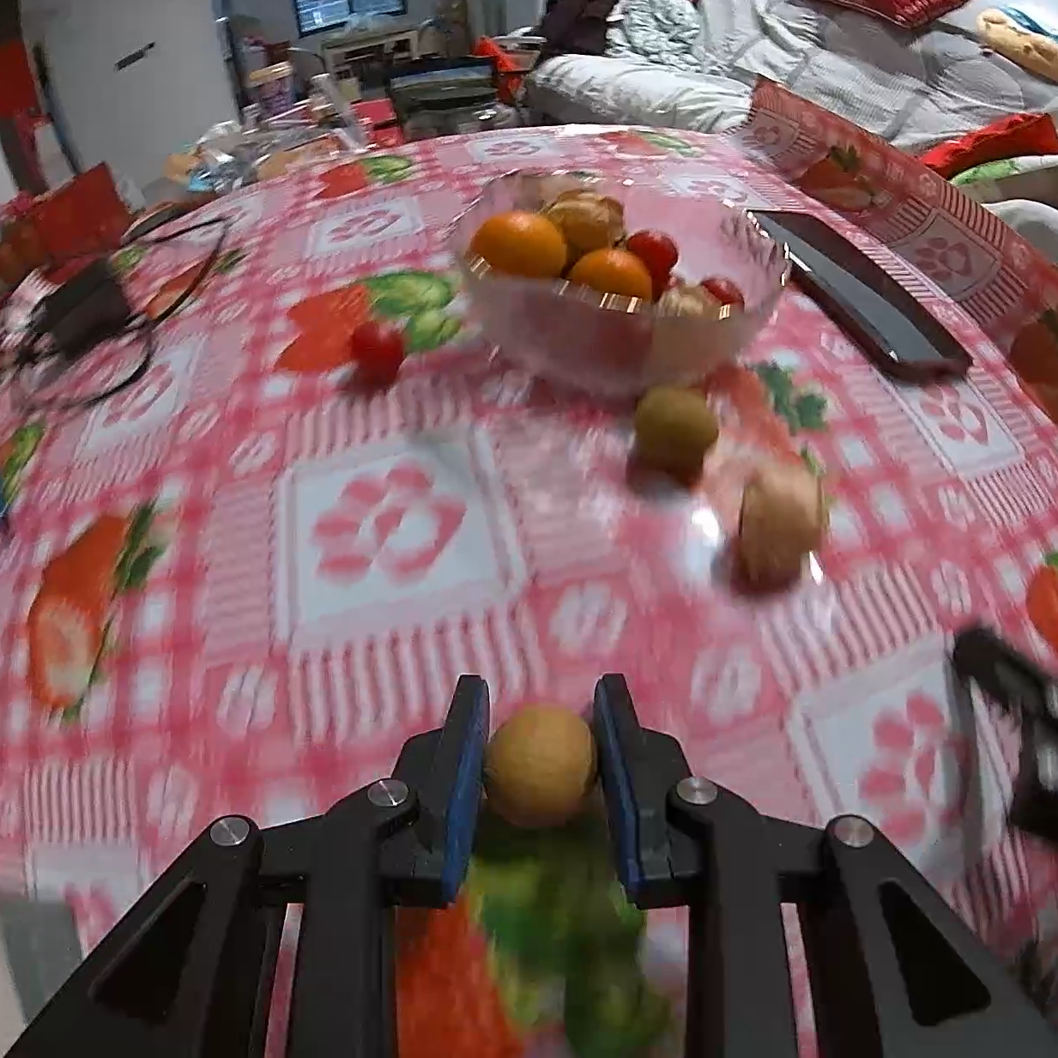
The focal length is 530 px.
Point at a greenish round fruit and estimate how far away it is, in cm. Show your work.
Location: (674, 428)
Edge pixels: (635, 412), (712, 447)
Size in the image = sqrt((712 - 635)**2 + (447 - 412)**2) = 85 px
Real size ~ 2.6 cm
Distance from the camera = focal length * real size / size in the image = 530 * 2.6 / 85 = 16.2 cm
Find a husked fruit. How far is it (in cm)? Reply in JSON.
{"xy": [780, 525], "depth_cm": 13.3}
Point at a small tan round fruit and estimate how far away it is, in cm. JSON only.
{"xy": [541, 765], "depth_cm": 9.3}
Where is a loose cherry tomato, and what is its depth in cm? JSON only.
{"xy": [378, 351], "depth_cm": 17.8}
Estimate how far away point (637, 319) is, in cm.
14.1
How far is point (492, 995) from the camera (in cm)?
9.1
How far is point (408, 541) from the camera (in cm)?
15.2
